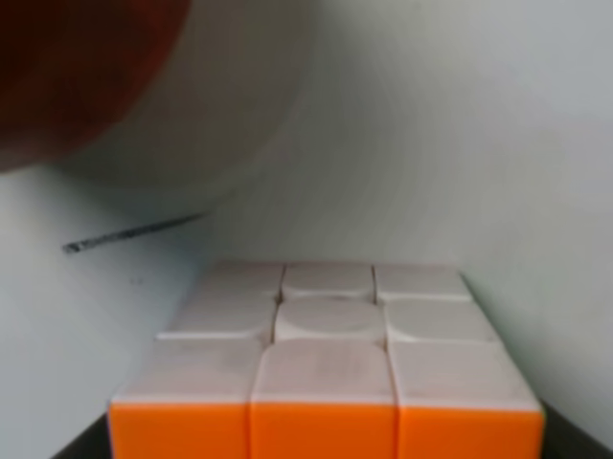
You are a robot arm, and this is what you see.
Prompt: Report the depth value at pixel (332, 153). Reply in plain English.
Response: It's 13.0 centimeters away.

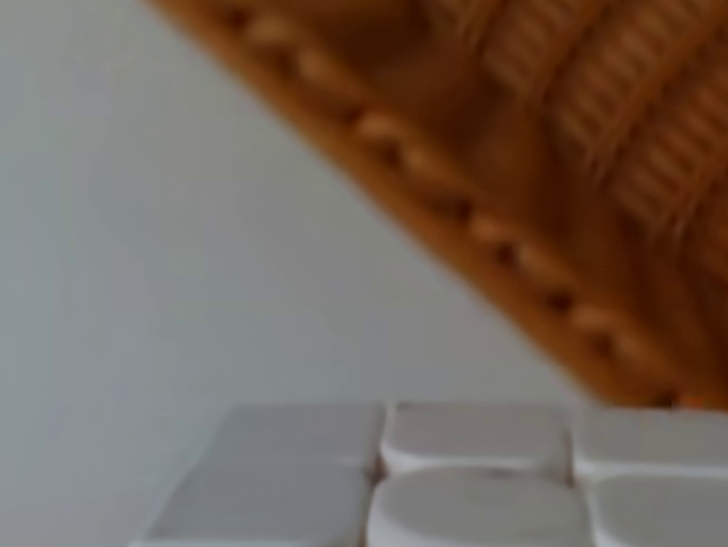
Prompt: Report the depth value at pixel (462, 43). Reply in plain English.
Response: It's 29.4 centimeters away.

